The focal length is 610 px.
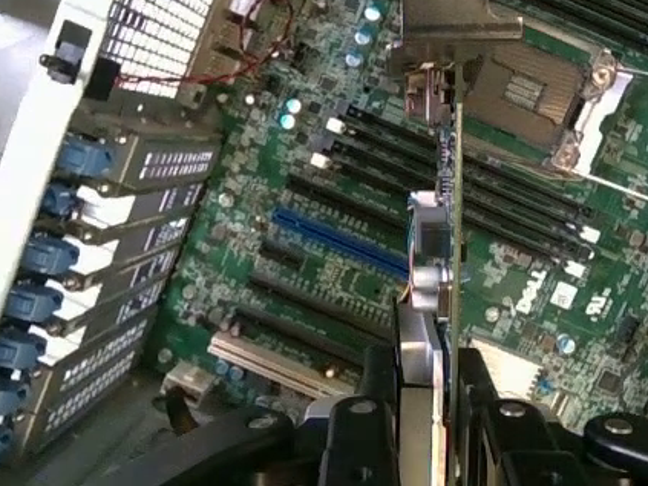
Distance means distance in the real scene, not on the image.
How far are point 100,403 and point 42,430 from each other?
2.36 inches

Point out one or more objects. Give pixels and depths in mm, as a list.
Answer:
- green motherboard (273,151): 342 mm
- gpu (451,272): 147 mm

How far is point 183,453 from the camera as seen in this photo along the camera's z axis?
0.10 metres

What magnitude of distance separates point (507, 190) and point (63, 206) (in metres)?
0.22

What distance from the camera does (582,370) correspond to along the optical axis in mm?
334

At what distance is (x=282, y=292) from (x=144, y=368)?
0.10m

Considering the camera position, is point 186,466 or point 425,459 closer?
point 186,466

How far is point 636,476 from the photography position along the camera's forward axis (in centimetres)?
9.5

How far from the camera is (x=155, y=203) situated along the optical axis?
28.7 cm

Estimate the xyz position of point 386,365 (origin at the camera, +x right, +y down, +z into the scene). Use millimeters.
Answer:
(14, 28, 138)

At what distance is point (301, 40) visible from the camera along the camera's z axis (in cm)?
32.9

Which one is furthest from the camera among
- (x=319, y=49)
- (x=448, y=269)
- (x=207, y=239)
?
(x=207, y=239)

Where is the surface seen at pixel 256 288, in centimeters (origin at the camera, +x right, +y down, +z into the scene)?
(-3.7, 2.5, 34.7)

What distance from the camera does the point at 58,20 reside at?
0.19 metres

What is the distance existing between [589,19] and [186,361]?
0.976 feet

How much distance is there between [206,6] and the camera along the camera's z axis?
0.29 m

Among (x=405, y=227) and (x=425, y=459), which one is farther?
(x=405, y=227)

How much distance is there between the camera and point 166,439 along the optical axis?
0.33m
